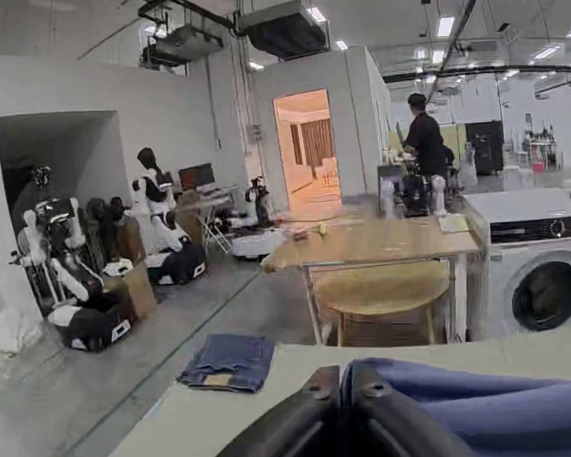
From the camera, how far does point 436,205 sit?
2344 mm

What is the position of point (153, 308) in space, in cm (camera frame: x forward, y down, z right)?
(296.9, 76.8, -131.4)

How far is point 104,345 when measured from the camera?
7.536 feet

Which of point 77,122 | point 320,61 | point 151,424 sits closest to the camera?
point 151,424

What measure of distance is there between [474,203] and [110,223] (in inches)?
166.98

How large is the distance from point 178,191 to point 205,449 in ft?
16.103

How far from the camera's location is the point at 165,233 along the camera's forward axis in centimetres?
354.0

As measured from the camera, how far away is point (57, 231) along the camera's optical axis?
233.5 cm

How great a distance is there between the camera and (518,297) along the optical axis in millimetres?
1097

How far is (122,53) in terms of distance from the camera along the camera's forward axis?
4.998m

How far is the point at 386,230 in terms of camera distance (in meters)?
1.617

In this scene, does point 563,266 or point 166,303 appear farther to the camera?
point 166,303

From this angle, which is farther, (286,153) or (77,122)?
(286,153)

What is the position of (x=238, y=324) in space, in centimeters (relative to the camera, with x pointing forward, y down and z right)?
(242.2, 73.8, -37.6)

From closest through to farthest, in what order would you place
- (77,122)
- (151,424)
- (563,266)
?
(151,424), (563,266), (77,122)

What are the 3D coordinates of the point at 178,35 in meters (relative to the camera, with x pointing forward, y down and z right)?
(4.511, -3.095, -1.848)

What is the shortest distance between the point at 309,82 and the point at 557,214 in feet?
18.728

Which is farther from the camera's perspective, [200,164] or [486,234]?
[200,164]

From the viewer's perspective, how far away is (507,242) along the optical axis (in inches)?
40.66

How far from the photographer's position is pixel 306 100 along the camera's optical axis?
651.3 centimetres

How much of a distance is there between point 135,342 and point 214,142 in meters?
4.574

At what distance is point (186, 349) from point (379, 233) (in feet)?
5.107

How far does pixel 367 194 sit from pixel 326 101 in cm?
216.0
